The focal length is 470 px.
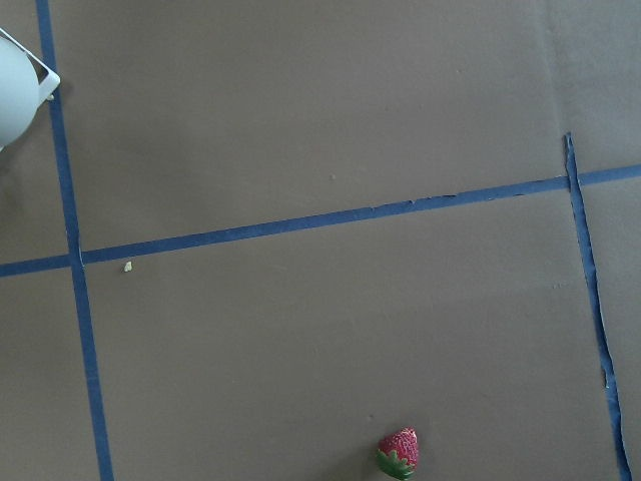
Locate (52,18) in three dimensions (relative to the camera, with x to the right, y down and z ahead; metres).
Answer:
(-0.211, -0.176, 0.364)

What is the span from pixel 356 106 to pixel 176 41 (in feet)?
0.493

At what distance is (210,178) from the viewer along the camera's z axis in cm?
36.5

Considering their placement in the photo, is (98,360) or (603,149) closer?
(98,360)

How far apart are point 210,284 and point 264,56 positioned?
18.5 centimetres

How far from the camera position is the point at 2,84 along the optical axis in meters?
0.260

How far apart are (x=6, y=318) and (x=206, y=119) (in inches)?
8.49

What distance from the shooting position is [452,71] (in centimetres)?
37.6

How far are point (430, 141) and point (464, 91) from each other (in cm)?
5.0

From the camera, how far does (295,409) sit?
36.0cm

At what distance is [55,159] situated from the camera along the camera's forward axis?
360 millimetres

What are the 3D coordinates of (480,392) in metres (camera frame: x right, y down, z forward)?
(0.125, 0.117, 0.367)

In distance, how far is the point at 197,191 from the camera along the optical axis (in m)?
0.364

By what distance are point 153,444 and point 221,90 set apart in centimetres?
27.8

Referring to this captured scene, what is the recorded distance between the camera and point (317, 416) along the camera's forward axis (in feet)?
1.184

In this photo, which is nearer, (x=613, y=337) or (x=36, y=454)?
(x=36, y=454)

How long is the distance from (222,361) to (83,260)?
132mm

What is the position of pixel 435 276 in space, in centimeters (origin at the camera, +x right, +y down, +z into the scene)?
(9.0, 2.6, 36.9)

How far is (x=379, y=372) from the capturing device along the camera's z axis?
0.364 metres

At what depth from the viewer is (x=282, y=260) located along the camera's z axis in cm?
36.5
